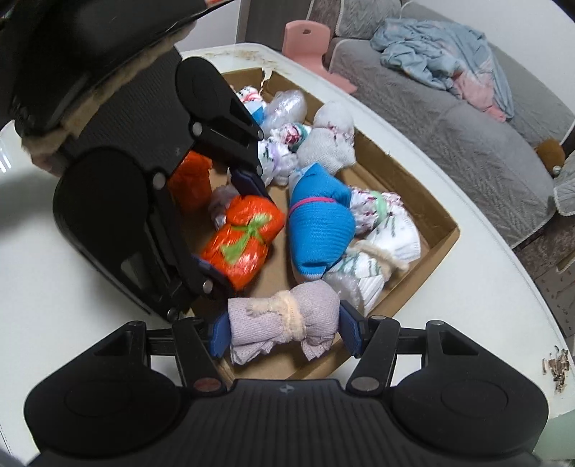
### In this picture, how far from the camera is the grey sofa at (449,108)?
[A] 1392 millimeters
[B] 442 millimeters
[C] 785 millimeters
C

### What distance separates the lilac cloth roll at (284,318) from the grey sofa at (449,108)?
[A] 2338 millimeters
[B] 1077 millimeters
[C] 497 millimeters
B

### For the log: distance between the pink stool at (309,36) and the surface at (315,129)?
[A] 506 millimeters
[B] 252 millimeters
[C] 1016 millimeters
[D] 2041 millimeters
C

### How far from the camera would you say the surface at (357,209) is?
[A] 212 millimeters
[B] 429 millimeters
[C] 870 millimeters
A

